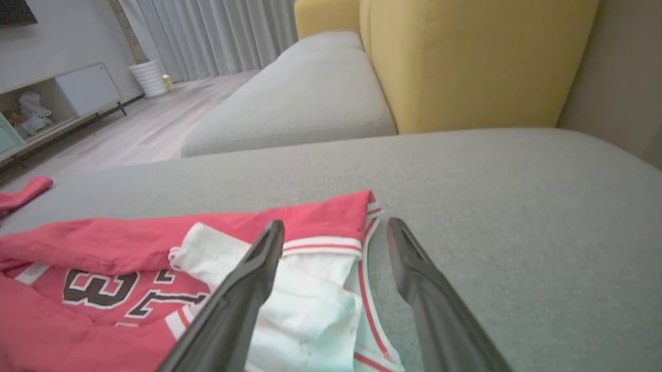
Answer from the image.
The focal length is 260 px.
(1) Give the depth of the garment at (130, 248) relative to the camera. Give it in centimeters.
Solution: Somewhere near 24.4 centimeters.
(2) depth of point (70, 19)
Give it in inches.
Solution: Around 87.3 inches.
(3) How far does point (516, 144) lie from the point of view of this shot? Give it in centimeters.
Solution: Somewhere near 34.7 centimeters.
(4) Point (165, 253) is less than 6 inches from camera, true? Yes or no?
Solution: no
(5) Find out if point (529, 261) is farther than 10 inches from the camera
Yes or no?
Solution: no
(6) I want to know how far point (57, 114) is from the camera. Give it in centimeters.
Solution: Point (57, 114) sits about 198.5 centimeters away.
